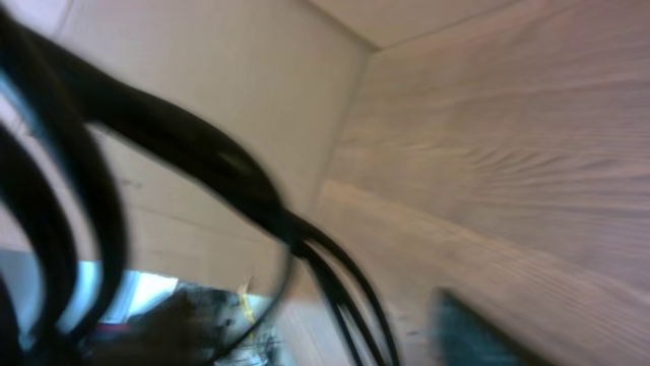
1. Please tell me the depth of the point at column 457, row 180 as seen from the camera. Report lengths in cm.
51.8 cm
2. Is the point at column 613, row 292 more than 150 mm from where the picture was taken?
Yes
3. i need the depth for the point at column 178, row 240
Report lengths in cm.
80.2 cm
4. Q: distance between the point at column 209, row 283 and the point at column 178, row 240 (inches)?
5.6 in
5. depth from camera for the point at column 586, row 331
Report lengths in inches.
12.6 in
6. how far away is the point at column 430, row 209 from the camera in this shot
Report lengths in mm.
550 mm
